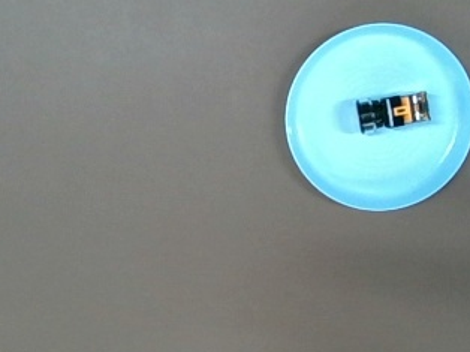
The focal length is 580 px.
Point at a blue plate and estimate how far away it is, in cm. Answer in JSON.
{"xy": [386, 168], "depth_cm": 59.1}
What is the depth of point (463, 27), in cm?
57.1
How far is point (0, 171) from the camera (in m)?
0.64
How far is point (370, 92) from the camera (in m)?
0.58
